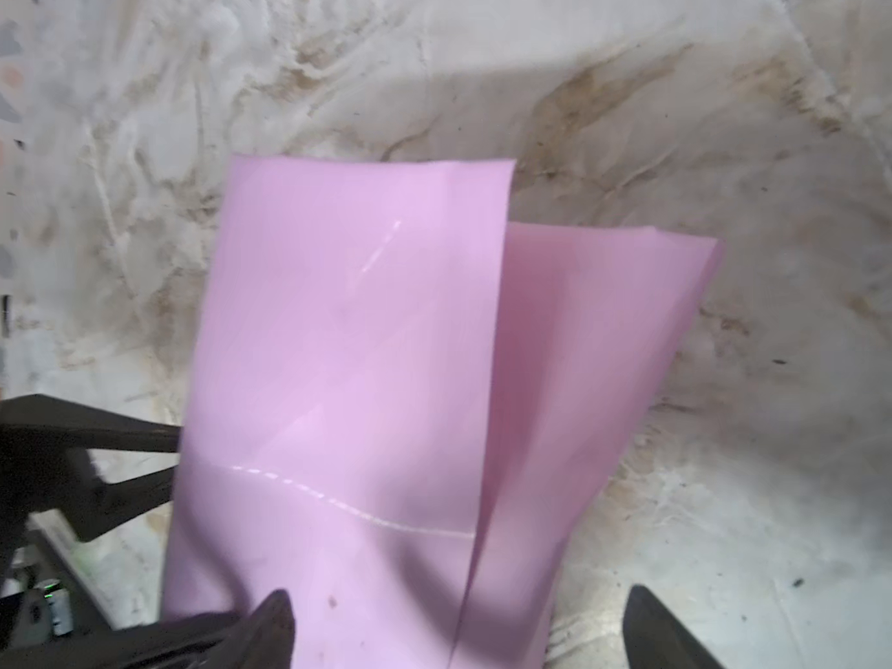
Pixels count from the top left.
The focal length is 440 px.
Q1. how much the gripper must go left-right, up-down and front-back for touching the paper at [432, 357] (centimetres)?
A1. 0.5cm left; 4.3cm up; 2.9cm forward

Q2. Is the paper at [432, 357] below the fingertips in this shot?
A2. no

